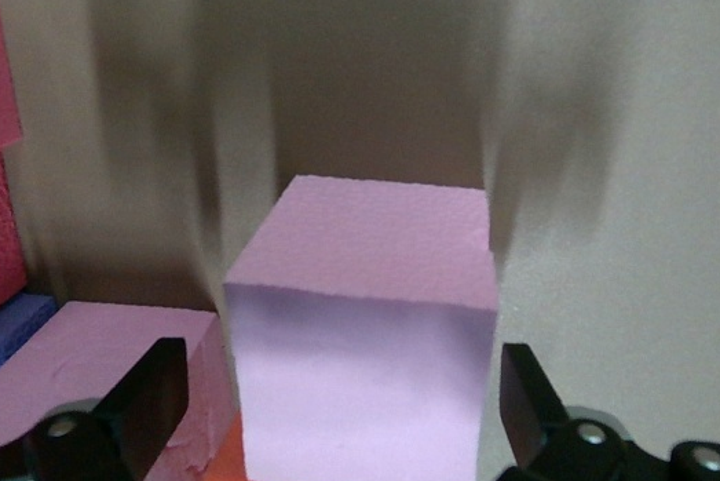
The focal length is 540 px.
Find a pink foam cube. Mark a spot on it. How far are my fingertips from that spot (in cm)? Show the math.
Where the fingertips would meet: pixel (345, 370), depth: about 16.4 cm
Pink foam cube: pixel (361, 292), depth: about 11.1 cm
Ahead = object depth - fingertip depth = 11.1 - 16.4 = -5.3 cm
Right of the fingertips: about 0.7 cm
Down from the fingertips: about -3.6 cm
Total distance = sqrt(ahead^2 + right^2 + down^2) = sqrt((-5.3)^2 + 0.7^2 + (-3.6)^2) = 6.4 cm
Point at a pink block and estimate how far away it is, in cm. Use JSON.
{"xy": [73, 361], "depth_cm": 17.1}
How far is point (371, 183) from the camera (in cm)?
16.5
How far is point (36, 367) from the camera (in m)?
0.169
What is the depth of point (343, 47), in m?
0.153
